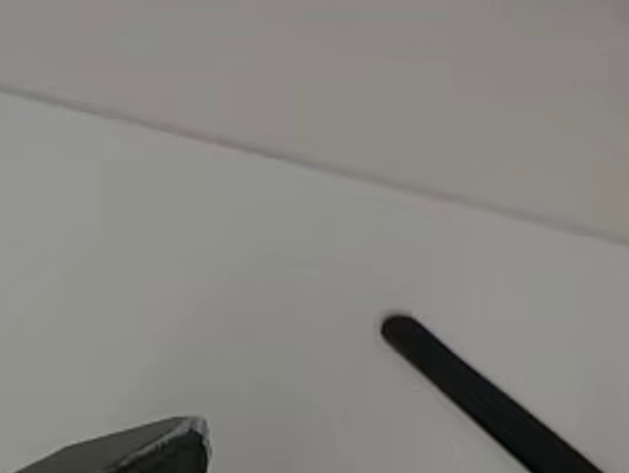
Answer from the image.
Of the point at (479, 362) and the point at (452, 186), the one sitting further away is the point at (452, 186).
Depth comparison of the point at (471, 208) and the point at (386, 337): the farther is the point at (471, 208).
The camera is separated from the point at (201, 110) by 24.8 cm.
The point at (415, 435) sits 17.9 cm from the camera.
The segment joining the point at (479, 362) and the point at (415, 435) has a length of 2.5 cm.
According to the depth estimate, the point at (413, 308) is 20.5 cm from the camera.
